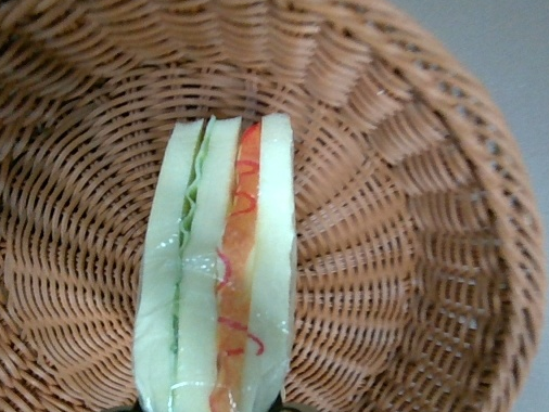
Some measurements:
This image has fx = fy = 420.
Between the sandwich and pixel column 242, row 99, which is nearer the lens?
The sandwich.
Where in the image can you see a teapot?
Can't see any teapot.
Locate the woven basket and estimate the distance from the camera (inches).
column 410, row 172, 7.4 inches
